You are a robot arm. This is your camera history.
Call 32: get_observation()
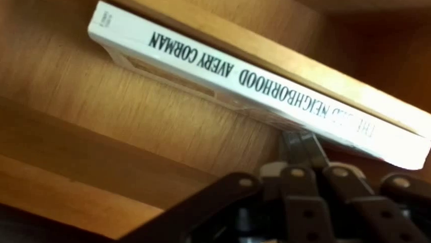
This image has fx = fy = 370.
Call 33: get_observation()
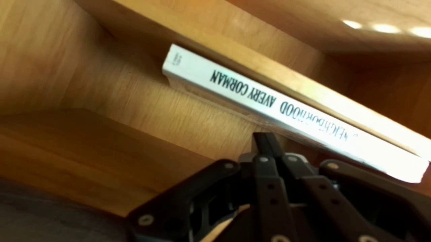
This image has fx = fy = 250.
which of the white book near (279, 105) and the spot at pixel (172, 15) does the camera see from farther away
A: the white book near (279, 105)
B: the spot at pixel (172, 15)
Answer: A: the white book near (279, 105)
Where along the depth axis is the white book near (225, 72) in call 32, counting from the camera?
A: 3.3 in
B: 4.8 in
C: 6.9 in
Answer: C: 6.9 in
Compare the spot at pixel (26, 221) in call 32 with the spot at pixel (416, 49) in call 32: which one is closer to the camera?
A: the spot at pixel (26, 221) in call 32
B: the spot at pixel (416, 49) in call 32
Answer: A: the spot at pixel (26, 221) in call 32
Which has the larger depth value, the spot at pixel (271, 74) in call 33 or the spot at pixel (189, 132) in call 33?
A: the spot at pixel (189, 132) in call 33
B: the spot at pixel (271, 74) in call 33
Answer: A: the spot at pixel (189, 132) in call 33
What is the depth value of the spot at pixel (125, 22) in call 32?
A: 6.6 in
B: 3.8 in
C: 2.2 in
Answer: A: 6.6 in
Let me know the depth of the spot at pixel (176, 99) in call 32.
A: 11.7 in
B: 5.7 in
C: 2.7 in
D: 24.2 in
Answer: A: 11.7 in
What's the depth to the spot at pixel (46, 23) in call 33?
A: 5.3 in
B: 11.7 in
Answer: A: 5.3 in
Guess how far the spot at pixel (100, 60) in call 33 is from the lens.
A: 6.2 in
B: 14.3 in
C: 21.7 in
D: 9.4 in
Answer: D: 9.4 in
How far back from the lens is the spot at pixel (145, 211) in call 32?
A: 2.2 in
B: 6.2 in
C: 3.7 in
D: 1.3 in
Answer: B: 6.2 in
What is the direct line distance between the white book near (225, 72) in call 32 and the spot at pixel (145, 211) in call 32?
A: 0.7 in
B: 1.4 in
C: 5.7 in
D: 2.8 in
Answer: D: 2.8 in
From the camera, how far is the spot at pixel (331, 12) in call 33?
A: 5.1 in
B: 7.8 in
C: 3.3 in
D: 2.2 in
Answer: B: 7.8 in
